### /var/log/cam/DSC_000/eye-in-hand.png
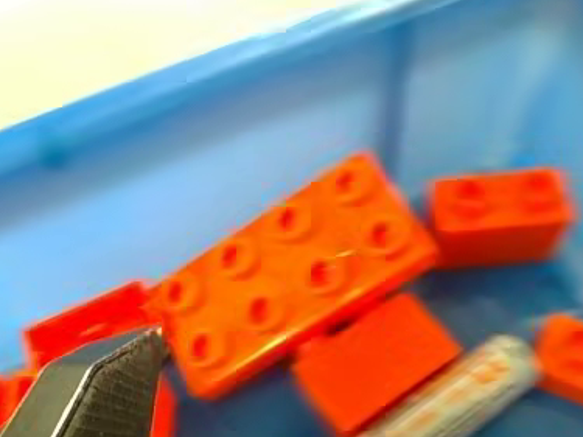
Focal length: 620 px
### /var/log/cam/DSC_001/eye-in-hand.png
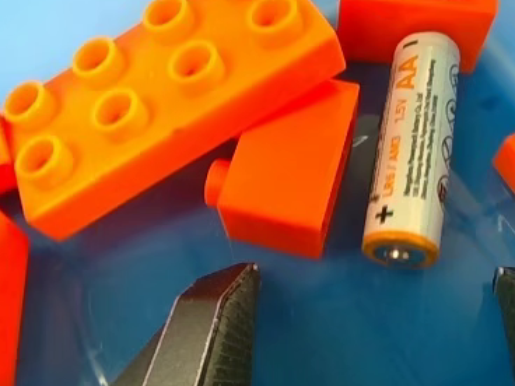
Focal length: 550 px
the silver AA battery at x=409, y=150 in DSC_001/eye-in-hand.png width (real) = 0.014 m.
